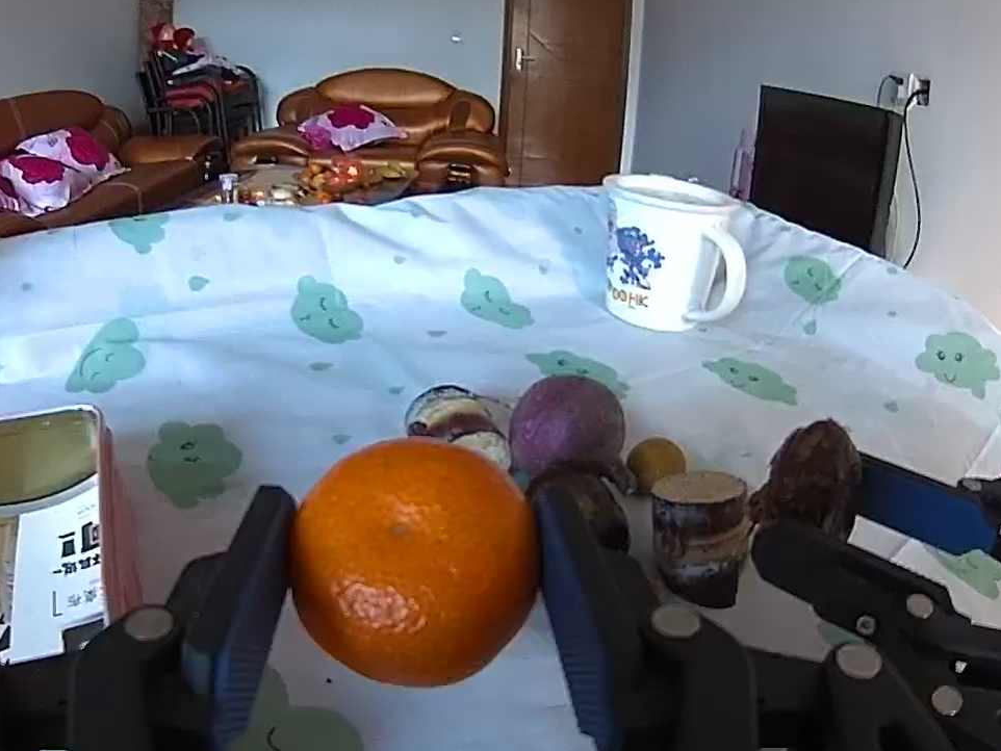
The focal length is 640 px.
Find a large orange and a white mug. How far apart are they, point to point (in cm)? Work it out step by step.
Large orange: at (416, 570), depth ~ 9.7 cm
White mug: at (670, 232), depth ~ 39.4 cm
Offset in the image plane ~ 20.1 cm
Depth offset = 39.4 - 9.7 = 29.7 cm
Total distance = sqrt(offset in the image plane**2 + depth offset**2) = sqrt(20.1**2 + 29.7**2) = 35.9 cm
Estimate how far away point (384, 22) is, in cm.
388.9
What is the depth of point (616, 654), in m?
0.072
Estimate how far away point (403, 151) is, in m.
3.327
